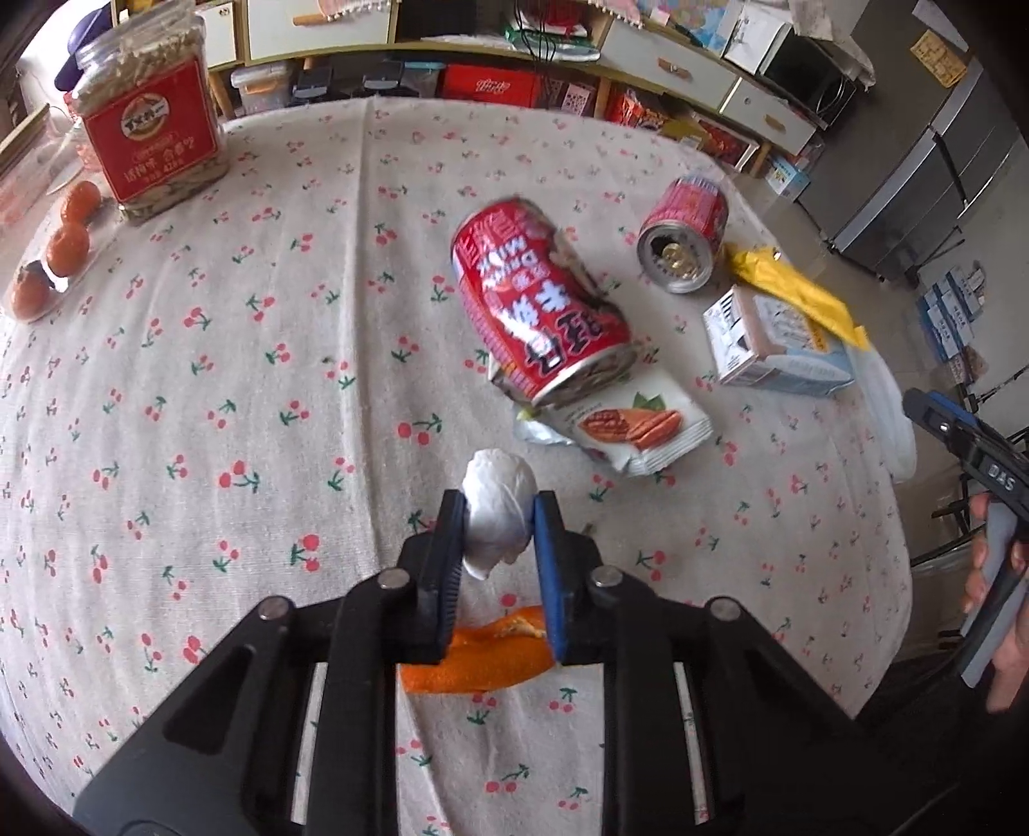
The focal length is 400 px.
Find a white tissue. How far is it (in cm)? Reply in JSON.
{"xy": [498, 486], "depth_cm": 10.8}
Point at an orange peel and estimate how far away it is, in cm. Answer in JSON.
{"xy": [498, 654], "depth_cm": 11.0}
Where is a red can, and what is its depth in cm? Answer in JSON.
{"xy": [559, 343], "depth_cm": 13.4}
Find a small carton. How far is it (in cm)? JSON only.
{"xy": [766, 343], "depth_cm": 17.7}
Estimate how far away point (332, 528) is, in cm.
13.1
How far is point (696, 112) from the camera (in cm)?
95.1
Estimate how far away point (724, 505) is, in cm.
17.2
